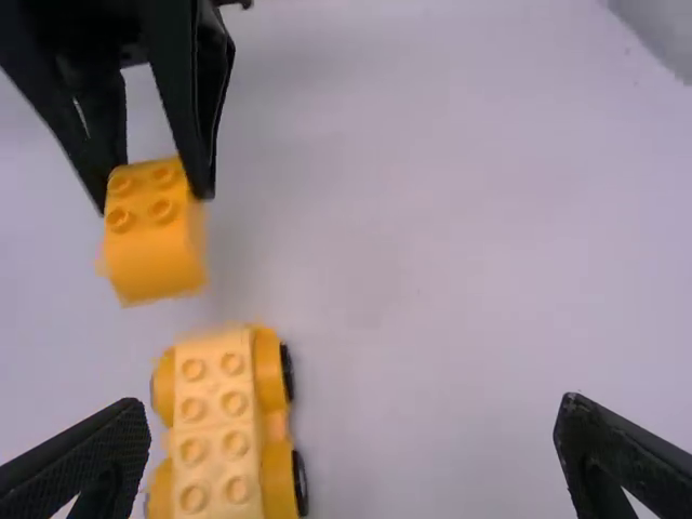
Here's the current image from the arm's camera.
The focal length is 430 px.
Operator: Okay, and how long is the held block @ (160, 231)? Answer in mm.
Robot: 54 mm.
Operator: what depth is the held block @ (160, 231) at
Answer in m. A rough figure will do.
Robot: 0.15 m.
